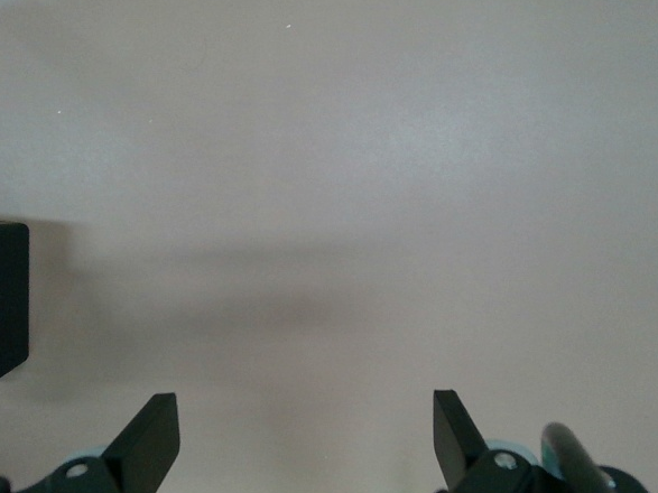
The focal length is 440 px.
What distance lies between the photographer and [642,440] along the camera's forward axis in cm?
63.4

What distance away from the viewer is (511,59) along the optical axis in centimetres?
57.6

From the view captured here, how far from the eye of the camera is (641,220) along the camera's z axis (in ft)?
1.940

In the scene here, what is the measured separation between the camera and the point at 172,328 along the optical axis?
670mm

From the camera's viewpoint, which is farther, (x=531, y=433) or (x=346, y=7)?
(x=531, y=433)

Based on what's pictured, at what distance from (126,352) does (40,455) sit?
0.239m

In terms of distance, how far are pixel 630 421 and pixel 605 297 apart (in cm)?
19.4

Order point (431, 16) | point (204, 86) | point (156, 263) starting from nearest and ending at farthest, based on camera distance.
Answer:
point (431, 16) < point (204, 86) < point (156, 263)

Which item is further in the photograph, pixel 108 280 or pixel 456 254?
pixel 108 280

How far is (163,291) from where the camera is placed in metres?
0.662

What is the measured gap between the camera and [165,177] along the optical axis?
63.7 centimetres

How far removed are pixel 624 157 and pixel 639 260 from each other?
14.6cm

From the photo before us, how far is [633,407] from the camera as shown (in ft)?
2.061

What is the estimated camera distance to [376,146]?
60.7 cm

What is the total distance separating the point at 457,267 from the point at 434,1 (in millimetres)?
366

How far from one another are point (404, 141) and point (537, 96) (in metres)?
0.189

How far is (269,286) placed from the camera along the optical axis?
64.7 cm

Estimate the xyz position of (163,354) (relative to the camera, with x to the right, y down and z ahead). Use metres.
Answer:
(-0.258, 0.168, 0.677)

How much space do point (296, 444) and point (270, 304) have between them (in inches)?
8.96

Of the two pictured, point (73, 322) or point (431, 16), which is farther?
point (73, 322)

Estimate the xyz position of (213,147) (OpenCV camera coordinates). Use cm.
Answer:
(-16.7, -14.3, 62.6)

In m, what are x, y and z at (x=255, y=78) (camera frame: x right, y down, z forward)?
(-0.104, -0.236, 0.607)

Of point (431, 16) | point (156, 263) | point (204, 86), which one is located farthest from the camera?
point (156, 263)
